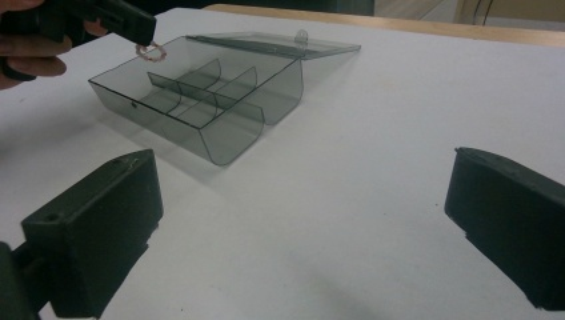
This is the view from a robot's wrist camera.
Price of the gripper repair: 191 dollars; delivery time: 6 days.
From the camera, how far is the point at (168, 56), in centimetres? 34.7
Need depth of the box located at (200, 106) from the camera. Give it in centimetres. 30.2
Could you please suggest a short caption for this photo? Robot workspace with an open container
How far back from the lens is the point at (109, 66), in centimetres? 43.9
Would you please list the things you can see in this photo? There is a clear grey compartment box with its lid open, a small pale ring, a hand holding a dark tool, two dark gripper jaws and a white table.
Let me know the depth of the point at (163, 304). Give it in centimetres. 15.6
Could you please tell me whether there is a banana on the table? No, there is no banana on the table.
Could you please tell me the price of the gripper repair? 191 dollars
